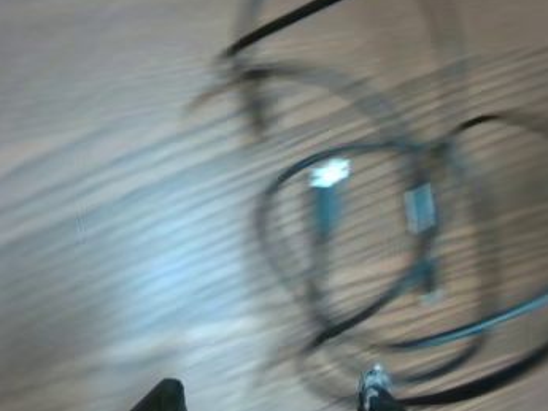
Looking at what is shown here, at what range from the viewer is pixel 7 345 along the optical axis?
0.828ft

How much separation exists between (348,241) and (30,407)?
196mm

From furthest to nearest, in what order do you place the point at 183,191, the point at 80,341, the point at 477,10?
the point at 477,10 → the point at 183,191 → the point at 80,341

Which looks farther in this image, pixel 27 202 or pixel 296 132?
pixel 296 132

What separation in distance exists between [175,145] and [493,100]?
237 mm

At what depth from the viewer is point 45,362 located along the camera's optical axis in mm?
256

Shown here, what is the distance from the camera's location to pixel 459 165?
0.36 m

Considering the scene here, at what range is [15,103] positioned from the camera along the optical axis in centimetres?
27.8

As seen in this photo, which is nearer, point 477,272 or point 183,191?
point 183,191

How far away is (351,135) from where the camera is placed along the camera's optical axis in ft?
1.11

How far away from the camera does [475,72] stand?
383mm

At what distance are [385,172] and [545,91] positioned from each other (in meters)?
0.17

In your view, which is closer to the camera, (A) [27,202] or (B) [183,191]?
(A) [27,202]

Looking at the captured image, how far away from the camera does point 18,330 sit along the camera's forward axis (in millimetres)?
255

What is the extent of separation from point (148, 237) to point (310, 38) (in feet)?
0.55

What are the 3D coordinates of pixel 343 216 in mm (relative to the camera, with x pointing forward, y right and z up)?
(324, 44, -7)

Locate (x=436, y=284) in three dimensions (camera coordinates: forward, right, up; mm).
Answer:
(334, 106, -52)

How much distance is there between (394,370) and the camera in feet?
1.02

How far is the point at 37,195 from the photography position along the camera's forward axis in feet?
0.89

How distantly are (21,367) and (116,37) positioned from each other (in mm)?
188

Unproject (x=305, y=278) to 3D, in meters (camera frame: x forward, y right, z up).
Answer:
(0.307, 0.019, -0.044)

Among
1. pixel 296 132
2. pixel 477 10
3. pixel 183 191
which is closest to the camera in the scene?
pixel 183 191

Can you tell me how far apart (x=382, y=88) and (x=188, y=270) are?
7.10 inches
